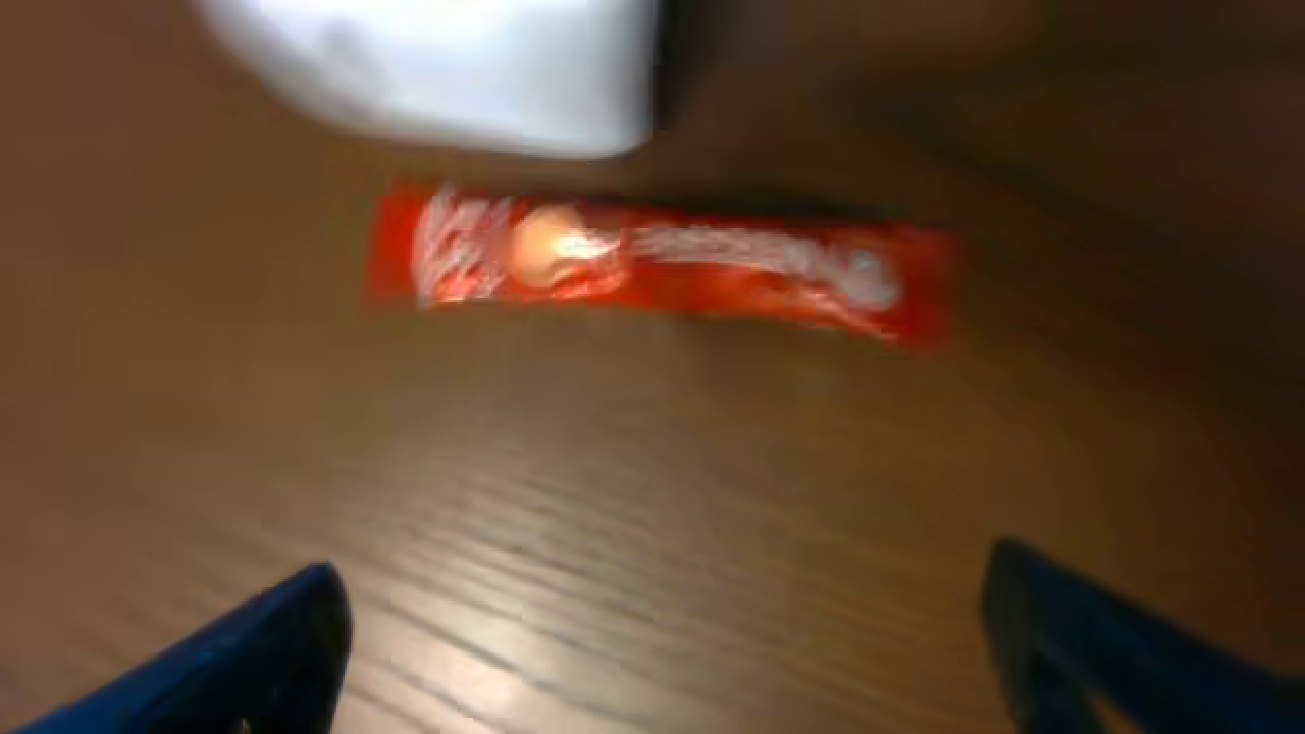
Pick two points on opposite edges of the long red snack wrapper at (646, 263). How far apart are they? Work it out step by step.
True size ≈ 16.3 cm
Edge pixels: (374, 238), (946, 292)
Size in the image = √((946 − 374)² + (292 − 238)²) = 575 px
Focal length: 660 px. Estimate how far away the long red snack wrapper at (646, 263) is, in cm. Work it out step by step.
Depth = focal length × true size ÷ size in the image = 660 × 16.3 ÷ 575 = 18.7 cm
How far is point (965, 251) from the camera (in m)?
0.18
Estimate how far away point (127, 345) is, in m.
0.20
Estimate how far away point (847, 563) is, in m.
0.19
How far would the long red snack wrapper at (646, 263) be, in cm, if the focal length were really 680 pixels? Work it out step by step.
Depth = focal length × true size ÷ size in the image = 680 × 16.3 ÷ 575 = 19.3 cm
